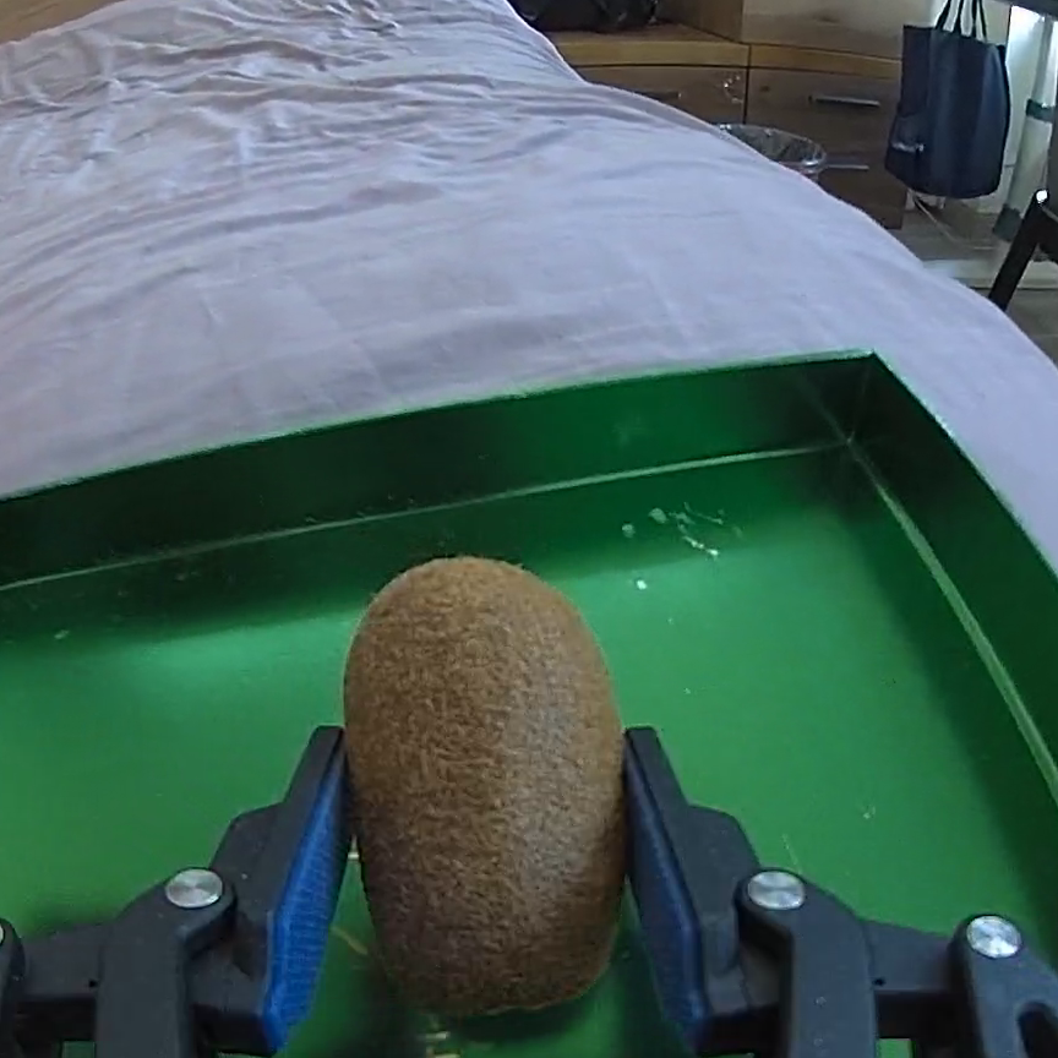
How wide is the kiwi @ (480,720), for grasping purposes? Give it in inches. approx. 1.5 in
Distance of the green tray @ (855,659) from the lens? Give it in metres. approx. 0.154 m
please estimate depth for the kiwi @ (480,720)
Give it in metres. approx. 0.098 m
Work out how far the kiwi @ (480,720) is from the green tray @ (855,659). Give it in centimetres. approx. 10.2 cm
